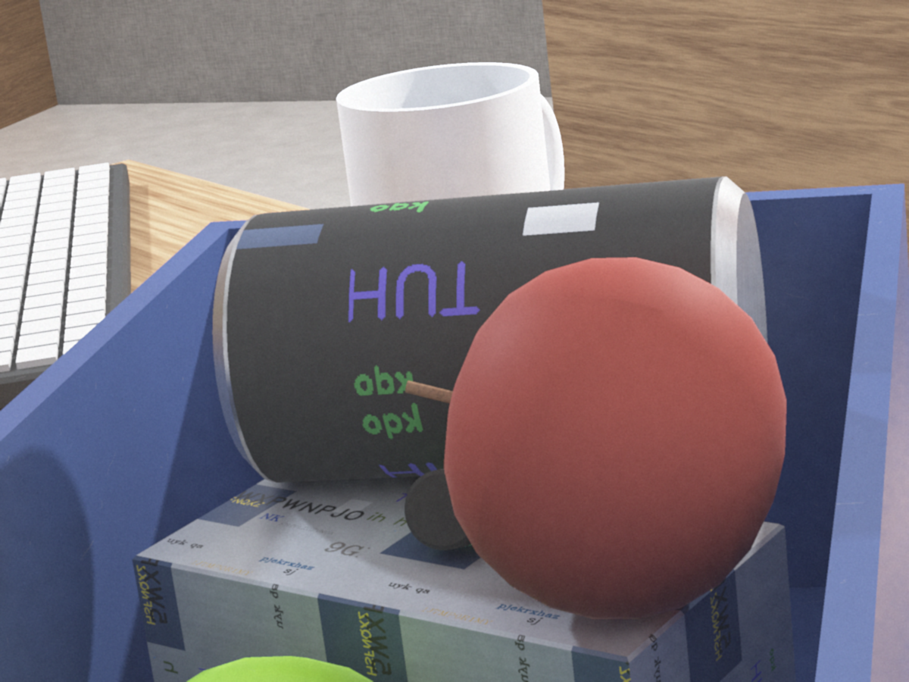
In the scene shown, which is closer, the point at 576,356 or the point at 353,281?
the point at 576,356

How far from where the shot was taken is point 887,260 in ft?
1.688

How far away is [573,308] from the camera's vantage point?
1.329ft

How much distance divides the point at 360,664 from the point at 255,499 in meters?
0.070

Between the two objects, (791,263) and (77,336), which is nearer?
(791,263)

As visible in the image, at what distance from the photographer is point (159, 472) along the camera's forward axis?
556 millimetres

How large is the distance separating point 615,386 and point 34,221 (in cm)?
73.7

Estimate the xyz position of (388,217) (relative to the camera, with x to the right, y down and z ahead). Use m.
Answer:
(-0.015, -0.029, 0.495)

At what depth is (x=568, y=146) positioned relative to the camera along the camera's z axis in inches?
57.21

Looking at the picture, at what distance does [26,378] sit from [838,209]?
39.3cm

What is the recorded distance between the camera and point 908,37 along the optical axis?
117.2cm

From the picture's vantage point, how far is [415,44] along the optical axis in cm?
465.3

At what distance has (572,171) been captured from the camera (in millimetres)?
1458

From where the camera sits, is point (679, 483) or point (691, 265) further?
point (691, 265)

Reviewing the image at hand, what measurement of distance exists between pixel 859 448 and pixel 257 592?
14.2cm

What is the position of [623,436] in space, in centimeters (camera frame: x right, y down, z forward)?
(3.1, 1.8, 39.2)

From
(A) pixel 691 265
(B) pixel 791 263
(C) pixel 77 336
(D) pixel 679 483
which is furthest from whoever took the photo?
(C) pixel 77 336

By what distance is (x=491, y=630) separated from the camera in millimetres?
435

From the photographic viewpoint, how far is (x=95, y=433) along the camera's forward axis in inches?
20.34

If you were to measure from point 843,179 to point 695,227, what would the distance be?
80.0 cm

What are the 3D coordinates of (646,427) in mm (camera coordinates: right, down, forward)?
(36, 16, 393)

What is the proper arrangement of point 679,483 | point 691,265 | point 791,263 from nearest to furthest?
point 679,483
point 691,265
point 791,263

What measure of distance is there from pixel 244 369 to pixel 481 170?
1.132 feet
